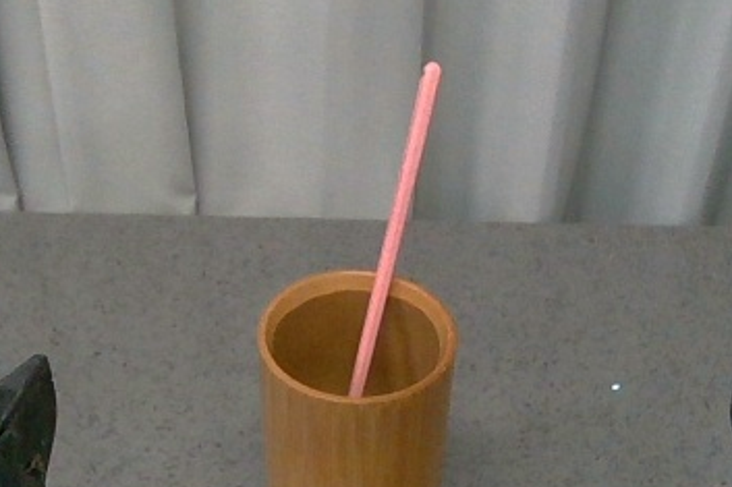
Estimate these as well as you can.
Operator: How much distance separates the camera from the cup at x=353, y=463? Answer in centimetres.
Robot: 32.4 centimetres
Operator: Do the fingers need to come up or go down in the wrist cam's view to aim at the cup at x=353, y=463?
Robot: down
